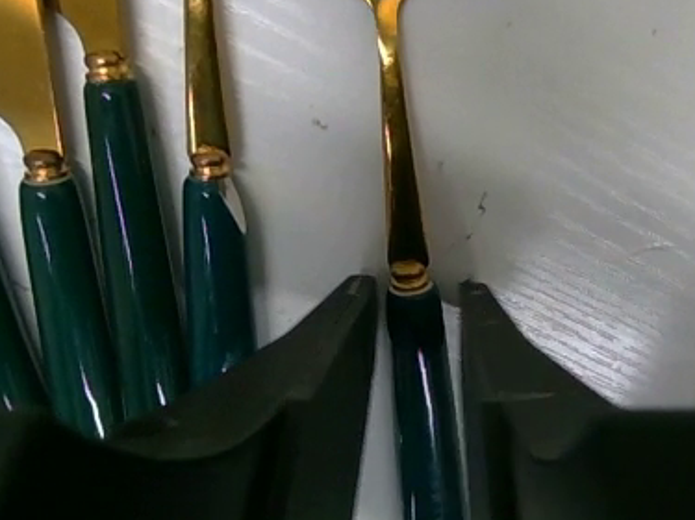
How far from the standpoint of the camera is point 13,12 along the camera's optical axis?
130mm

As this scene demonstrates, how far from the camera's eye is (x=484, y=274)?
0.149 meters

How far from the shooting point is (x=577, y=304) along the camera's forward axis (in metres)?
0.151

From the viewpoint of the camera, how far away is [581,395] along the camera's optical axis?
0.279 feet

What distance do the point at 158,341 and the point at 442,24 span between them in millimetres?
83

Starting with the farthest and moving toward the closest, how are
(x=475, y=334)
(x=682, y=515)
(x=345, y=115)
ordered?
(x=345, y=115), (x=475, y=334), (x=682, y=515)

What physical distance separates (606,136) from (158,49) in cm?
8.5

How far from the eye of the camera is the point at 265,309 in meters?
0.156

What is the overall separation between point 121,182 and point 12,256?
0.103ft

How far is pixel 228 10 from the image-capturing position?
0.423 ft

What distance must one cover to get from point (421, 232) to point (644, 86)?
0.051m

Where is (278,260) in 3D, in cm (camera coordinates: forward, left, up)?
(15.0, 1.3, 0.0)

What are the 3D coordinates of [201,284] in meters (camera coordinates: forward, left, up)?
(0.145, 0.028, -0.004)

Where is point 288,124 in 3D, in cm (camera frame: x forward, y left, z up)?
(13.8, 1.1, 2.5)

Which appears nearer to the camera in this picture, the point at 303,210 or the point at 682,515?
the point at 682,515

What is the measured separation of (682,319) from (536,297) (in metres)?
0.033

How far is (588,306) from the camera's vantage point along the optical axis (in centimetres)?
15.1

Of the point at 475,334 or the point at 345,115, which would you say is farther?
the point at 345,115

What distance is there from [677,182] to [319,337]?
7.9 cm

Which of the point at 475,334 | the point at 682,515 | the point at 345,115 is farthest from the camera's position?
the point at 345,115

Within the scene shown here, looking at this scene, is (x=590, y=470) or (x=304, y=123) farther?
(x=304, y=123)

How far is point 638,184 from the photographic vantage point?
13.8 cm

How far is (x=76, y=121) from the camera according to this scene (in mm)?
139
